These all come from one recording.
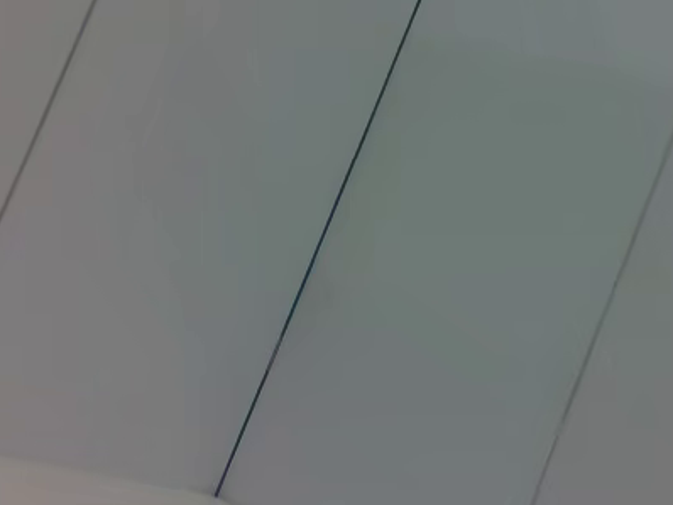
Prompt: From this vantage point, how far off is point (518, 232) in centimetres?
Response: 111.7

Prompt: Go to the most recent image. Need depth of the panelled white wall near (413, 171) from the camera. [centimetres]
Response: 122.8

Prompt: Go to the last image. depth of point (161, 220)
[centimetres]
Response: 112.3

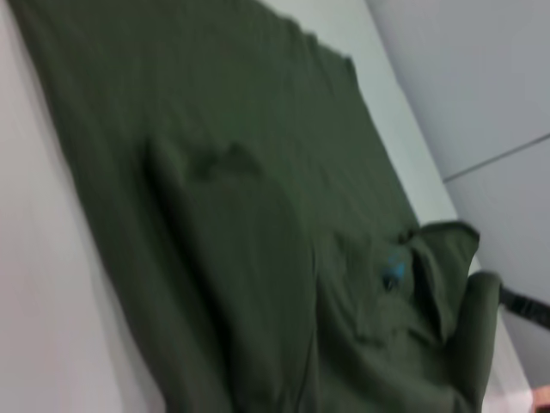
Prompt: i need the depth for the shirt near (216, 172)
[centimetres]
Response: 25.9

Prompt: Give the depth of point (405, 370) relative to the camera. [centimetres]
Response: 43.2

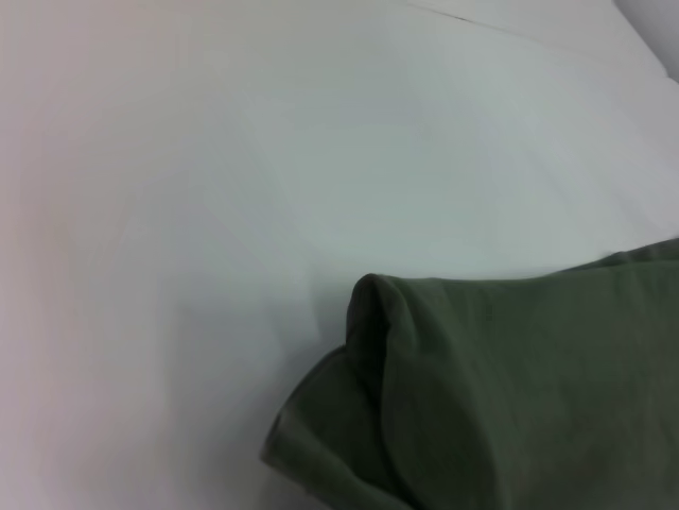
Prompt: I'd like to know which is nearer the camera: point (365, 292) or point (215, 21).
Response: point (365, 292)

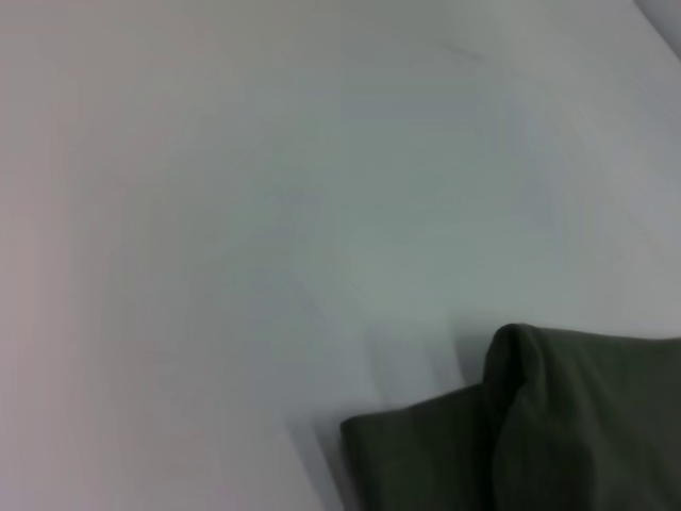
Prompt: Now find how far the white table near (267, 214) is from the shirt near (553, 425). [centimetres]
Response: 13.4

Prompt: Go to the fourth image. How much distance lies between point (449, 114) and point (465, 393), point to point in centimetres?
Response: 21.2

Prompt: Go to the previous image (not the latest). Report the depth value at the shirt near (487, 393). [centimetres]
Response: 28.7

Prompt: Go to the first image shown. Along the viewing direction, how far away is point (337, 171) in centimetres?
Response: 127.6

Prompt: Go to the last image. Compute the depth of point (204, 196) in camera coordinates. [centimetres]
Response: 24.6

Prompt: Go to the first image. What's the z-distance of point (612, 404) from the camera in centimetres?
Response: 99.3

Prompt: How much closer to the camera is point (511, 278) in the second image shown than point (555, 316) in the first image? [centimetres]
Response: 15.0

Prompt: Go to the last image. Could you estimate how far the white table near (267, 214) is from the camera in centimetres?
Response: 25.9

